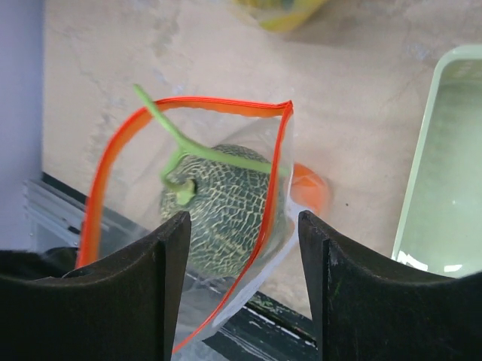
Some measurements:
Relative to the gripper, how far over to the left or right is the round grey-green netted melon seen at (227, 207)? Use millimeters. Use a full sentence.
Answer: The arm's lateral step to align the jaws with the round grey-green netted melon seen at (227, 207) is 13 mm left.
gripper pushed 30 mm where it points... still short of the round grey-green netted melon seen at (227, 207)? Answer yes or no.
Answer: Yes.
